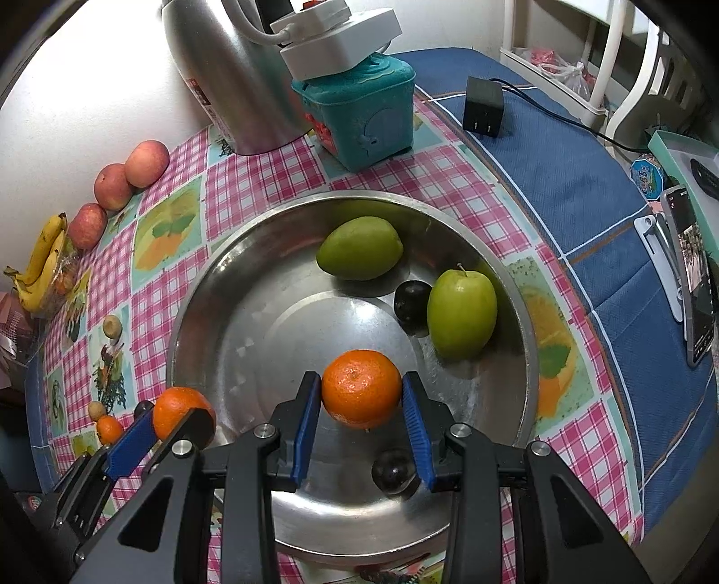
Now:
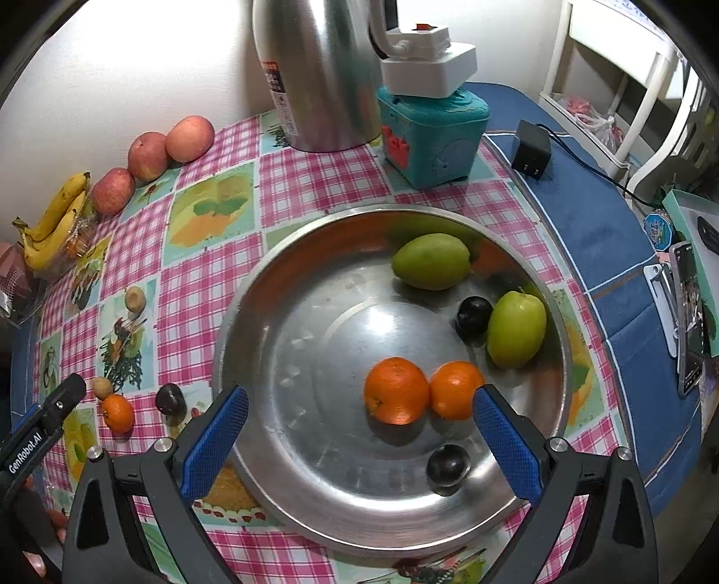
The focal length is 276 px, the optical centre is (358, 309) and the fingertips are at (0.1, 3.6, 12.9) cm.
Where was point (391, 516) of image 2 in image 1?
[345, 521]
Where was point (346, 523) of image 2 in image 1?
[298, 529]
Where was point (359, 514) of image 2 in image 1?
[311, 520]
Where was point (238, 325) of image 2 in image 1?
[184, 342]
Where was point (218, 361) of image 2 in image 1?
[170, 378]
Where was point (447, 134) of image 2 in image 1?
[364, 107]
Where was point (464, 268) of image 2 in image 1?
[394, 251]
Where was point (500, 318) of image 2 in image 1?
[435, 303]
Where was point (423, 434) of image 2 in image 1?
[368, 436]
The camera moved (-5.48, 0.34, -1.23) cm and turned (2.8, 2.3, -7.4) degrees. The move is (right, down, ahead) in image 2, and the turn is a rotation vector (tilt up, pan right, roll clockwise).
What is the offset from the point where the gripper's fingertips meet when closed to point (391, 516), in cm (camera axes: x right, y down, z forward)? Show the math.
Match in image 1: (345, 521)
Lens distortion: too large to triangulate
Depth by eye ≈ 14.4 cm
Right of the camera ≈ 2.2 cm
Down from the camera ≈ 13.7 cm
From the fingertips = (right, down, depth) − fingertips = (2.2, 13.7, 14.4) − (0.1, 3.6, 12.9) = (2.1, 10.1, 1.5) cm
If I closed now, would that point be between the fingertips? no
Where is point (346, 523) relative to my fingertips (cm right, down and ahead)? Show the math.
Match in image 1: (298, 529)
Lens distortion: too large to triangulate
Depth by eye ≈ 13.6 cm
Right of the camera ≈ -0.7 cm
Down from the camera ≈ 13.5 cm
From the fingertips = (right, down, depth) − fingertips = (-0.7, 13.5, 13.6) − (0.1, 3.6, 12.9) = (-0.8, 9.9, 0.7) cm
If I closed now, would that point be between the fingertips? no
